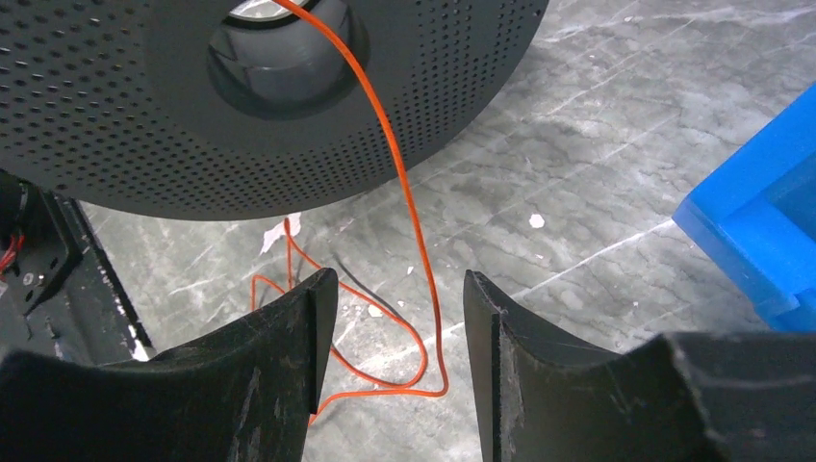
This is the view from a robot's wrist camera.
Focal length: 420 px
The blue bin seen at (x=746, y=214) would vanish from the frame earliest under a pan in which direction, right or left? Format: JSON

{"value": "left"}

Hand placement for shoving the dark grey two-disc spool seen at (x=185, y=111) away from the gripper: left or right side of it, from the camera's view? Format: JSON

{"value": "right"}

